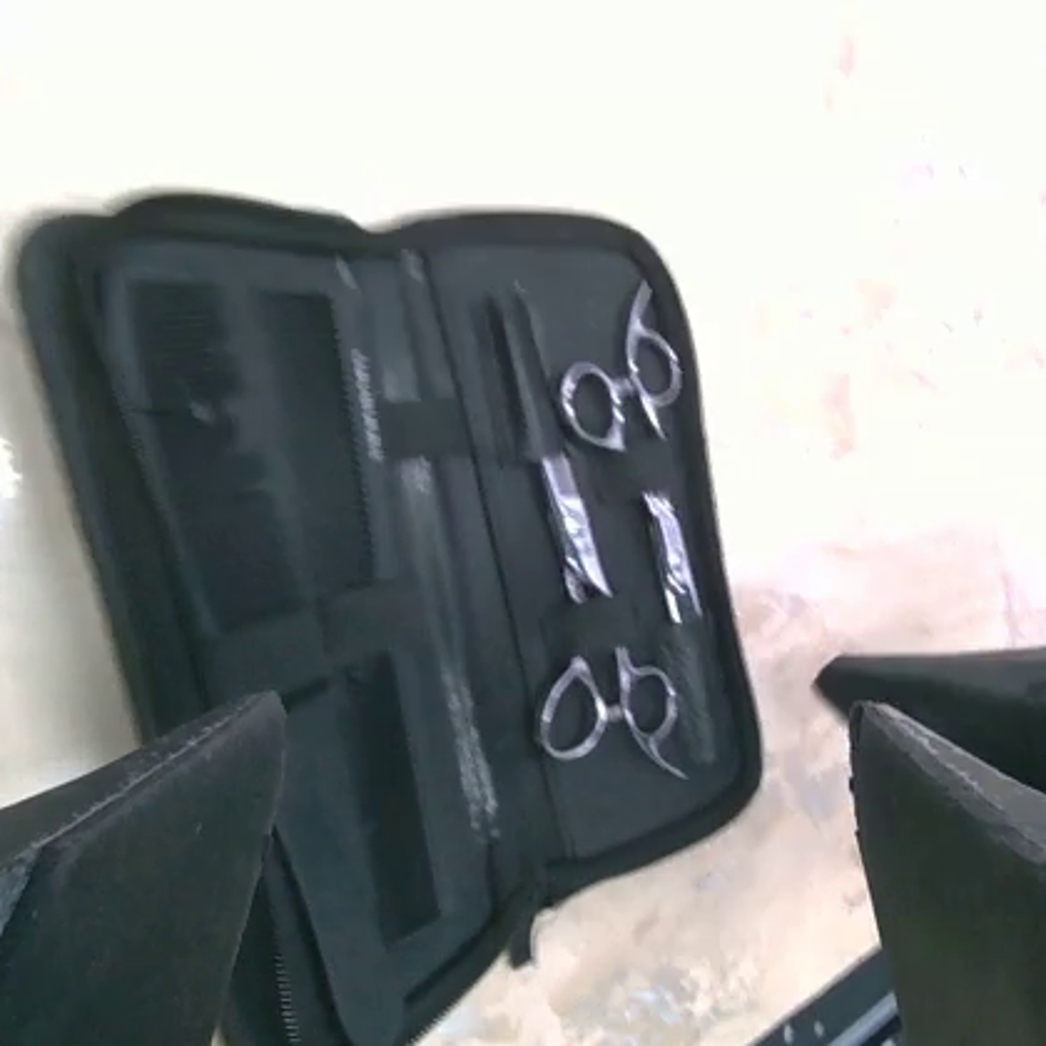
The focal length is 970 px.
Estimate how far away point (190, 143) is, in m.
0.258
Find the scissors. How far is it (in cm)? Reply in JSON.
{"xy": [631, 676], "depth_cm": 33.2}
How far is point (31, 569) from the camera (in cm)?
23.1
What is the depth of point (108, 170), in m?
0.245
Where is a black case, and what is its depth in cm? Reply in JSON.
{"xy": [305, 422], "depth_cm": 25.9}
